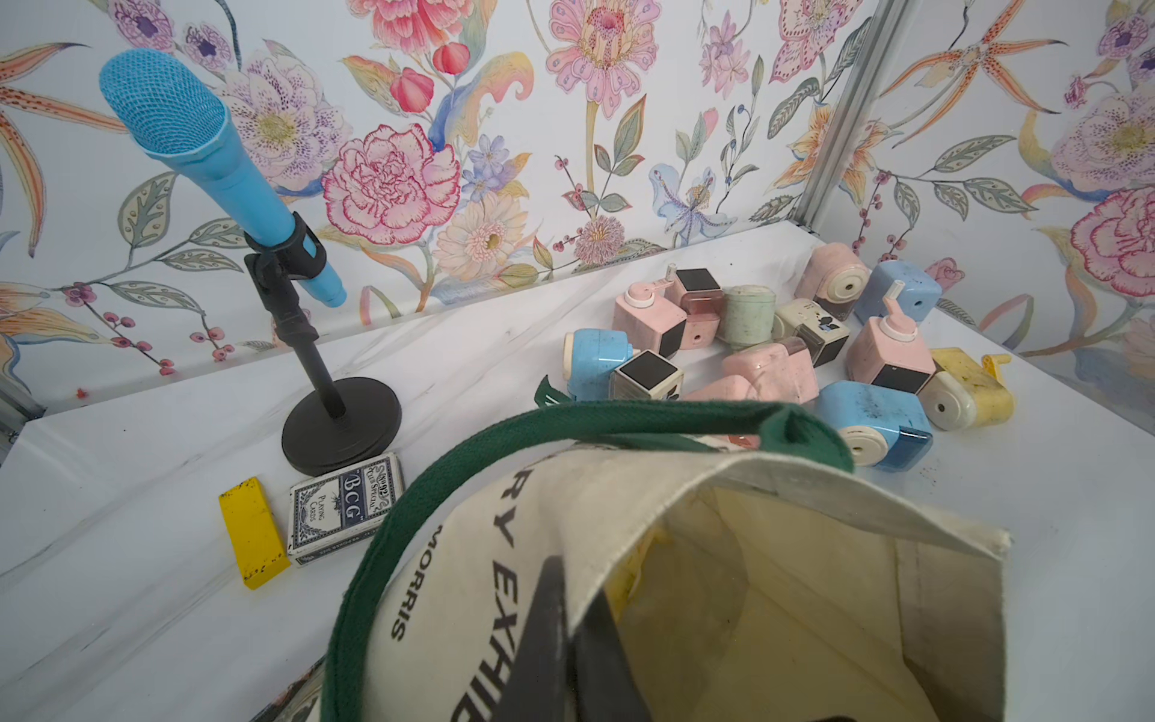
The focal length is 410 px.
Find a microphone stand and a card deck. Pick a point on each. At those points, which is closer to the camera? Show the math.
Microphone stand: pixel (340, 424), depth ≈ 40.2 cm
Card deck: pixel (344, 506), depth ≈ 34.5 cm
Depths: 34.5 < 40.2
Answer: card deck
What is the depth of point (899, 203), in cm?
67.5
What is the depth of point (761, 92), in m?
0.614
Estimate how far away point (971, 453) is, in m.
0.421
